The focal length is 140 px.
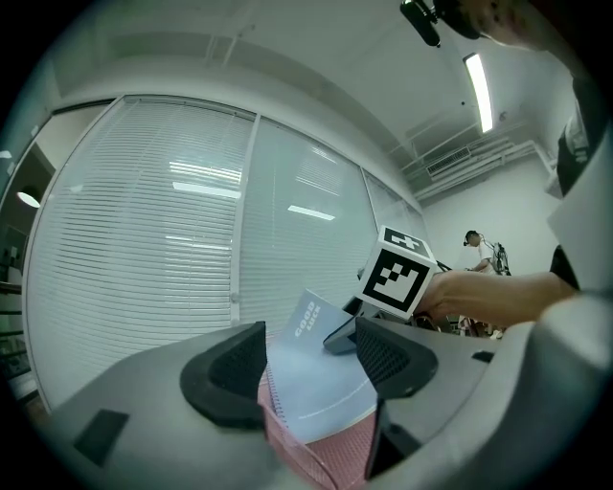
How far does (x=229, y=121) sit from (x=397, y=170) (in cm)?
275.9

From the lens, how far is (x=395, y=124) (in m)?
1.633

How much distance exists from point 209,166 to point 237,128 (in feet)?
1.214

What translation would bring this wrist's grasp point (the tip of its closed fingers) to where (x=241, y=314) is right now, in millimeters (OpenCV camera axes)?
(-265, 213, 389)

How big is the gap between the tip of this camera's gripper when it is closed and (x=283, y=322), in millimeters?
559

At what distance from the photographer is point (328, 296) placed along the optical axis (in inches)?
29.32

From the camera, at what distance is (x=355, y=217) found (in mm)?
1070

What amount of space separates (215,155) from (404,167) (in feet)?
10.167

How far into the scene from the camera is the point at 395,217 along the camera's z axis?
1.523 m

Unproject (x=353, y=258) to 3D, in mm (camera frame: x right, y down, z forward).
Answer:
(303, 89, 935)

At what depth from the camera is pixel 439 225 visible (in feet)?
6.980

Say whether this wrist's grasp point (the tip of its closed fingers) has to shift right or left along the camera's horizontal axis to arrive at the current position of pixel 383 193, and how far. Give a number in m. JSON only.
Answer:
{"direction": "right", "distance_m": 0.869}

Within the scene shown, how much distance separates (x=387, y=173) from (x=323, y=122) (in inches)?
45.27

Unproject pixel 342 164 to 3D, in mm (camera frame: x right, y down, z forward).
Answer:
(304, -730, 1174)

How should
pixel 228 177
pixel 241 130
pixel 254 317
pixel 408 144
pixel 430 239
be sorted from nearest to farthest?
1. pixel 254 317
2. pixel 228 177
3. pixel 241 130
4. pixel 408 144
5. pixel 430 239

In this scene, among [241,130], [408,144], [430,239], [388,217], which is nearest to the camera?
[241,130]

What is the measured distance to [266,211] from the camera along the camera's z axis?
67.6cm

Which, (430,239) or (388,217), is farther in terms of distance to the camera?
(430,239)

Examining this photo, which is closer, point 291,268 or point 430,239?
point 291,268

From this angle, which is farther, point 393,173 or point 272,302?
point 393,173

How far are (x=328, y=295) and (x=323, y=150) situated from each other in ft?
3.625

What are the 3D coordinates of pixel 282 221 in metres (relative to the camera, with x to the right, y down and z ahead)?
(-0.131, -0.120, 0.710)

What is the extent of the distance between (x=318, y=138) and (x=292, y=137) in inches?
9.50

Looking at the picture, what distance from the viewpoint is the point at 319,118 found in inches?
48.31

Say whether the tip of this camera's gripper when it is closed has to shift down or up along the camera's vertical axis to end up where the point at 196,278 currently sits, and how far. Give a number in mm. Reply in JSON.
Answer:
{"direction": "down", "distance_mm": 68}

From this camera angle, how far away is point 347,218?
3.290ft

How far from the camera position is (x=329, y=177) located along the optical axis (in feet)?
3.348
